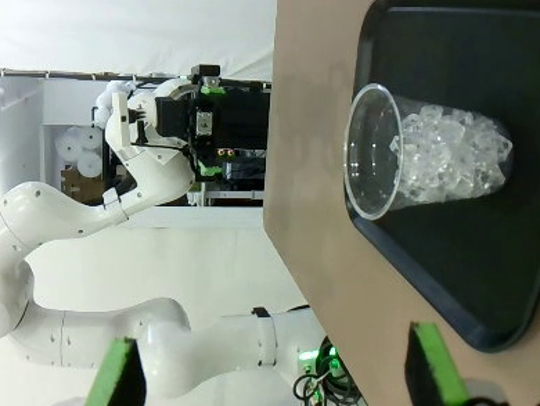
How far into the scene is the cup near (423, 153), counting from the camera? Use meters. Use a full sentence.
In camera coordinates, the cup near (423, 153) has a depth of 0.32 metres.
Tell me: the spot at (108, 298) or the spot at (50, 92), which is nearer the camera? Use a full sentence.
Between the spot at (50, 92) and the spot at (108, 298), the nearer to the camera turns out to be the spot at (108, 298).
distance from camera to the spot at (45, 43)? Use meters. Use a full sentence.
The photo places the spot at (45, 43) at a depth of 2.11 metres.
